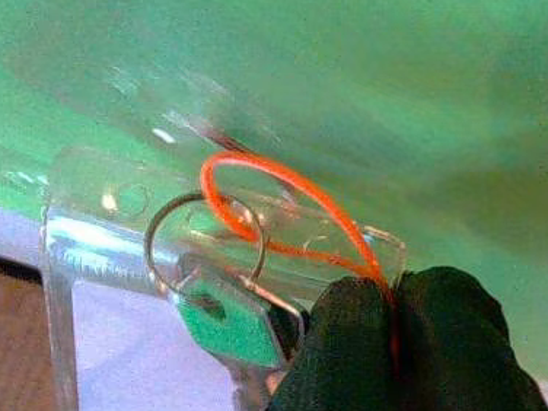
How distant is the small green tag at (232,327) from the spot at (245,337)? 0.003 meters.
How distant is the spot at (56,114) from the spot at (284,67)? 0.065 meters.
How distant is the spot at (456,3) from the spot at (353,96)? 0.025 meters.
How distant is the spot at (378,75) from the spot at (465,79)? 0.011 meters.
Tell me how far into the scene the small green tag at (232,327) sits, measured from the camera. 0.117 meters.
hey which is further back, the spot at (56,114) or the spot at (353,96) The spot at (56,114).
